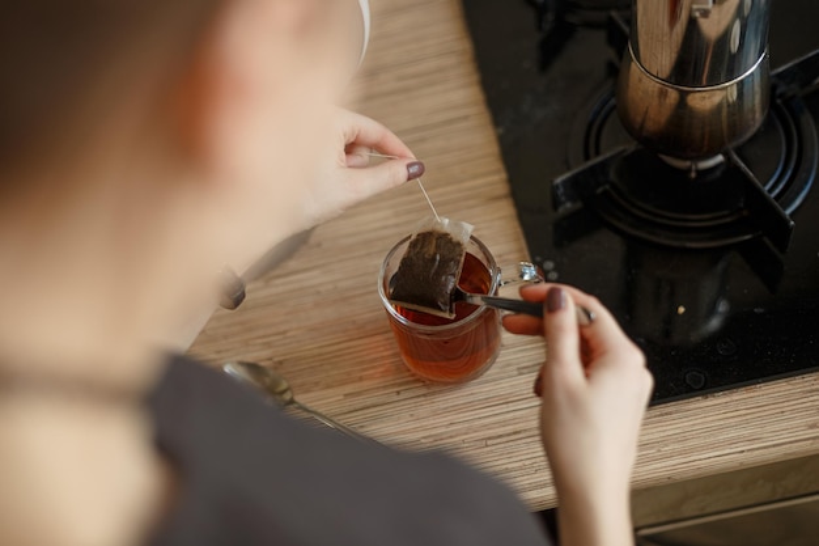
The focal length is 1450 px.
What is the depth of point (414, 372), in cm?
95.8
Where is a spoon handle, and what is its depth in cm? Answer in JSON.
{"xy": [525, 307], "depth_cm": 84.4}
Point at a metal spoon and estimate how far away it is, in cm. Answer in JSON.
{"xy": [281, 392], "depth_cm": 95.4}
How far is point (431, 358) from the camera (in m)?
0.932
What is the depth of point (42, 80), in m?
0.619
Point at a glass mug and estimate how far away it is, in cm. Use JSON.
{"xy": [445, 334], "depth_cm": 90.8}
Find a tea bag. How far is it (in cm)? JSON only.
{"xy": [432, 267], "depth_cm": 91.4}
